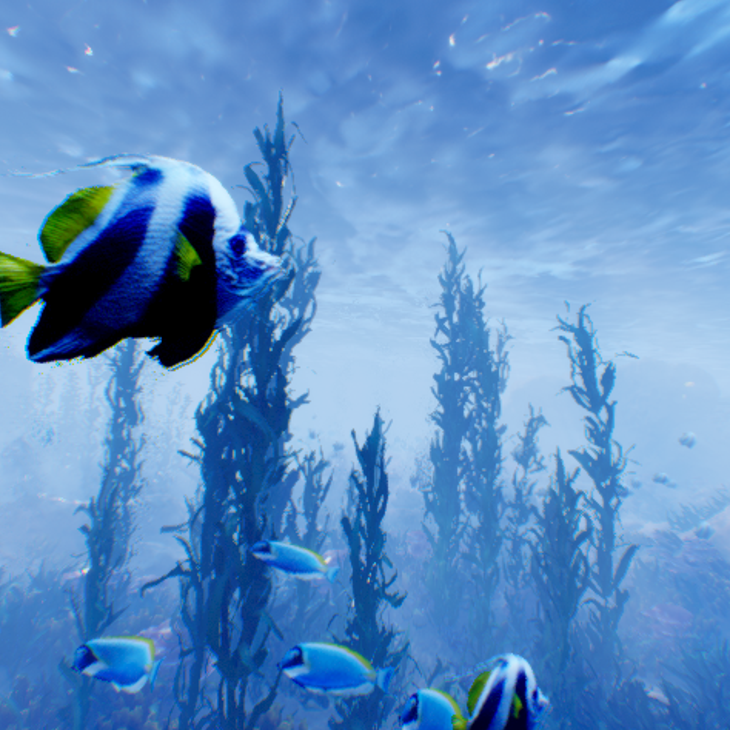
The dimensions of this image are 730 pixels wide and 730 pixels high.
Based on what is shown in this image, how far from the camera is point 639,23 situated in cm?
878

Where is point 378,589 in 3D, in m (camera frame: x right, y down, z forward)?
(0.19, 2.77, 6.23)

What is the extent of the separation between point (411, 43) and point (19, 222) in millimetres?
20352

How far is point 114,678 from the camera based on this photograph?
415 centimetres

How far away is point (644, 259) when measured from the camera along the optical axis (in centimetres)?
2117

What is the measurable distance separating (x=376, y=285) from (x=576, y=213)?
44.7 ft

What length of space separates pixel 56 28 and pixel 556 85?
10.7 m

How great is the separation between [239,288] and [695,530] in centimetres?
1675

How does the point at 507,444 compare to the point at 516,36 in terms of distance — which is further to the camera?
the point at 507,444

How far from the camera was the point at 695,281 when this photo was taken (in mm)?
23647

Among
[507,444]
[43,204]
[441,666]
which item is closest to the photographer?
[441,666]

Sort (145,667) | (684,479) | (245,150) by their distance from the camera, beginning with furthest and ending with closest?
(684,479) → (245,150) → (145,667)

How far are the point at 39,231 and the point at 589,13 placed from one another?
24.1m

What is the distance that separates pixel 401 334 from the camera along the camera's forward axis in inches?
1780

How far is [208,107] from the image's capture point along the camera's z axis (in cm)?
1276

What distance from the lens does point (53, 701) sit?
8.43 m

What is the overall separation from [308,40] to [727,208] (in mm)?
14736

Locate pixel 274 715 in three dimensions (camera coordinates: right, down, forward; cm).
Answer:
(-125, 499, 734)

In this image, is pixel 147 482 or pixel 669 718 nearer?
pixel 669 718

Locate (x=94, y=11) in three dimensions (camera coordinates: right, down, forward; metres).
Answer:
(-5.29, -7.00, 9.95)

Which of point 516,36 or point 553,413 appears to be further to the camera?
point 553,413

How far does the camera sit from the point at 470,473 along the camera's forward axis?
1195cm

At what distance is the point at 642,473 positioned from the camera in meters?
28.7
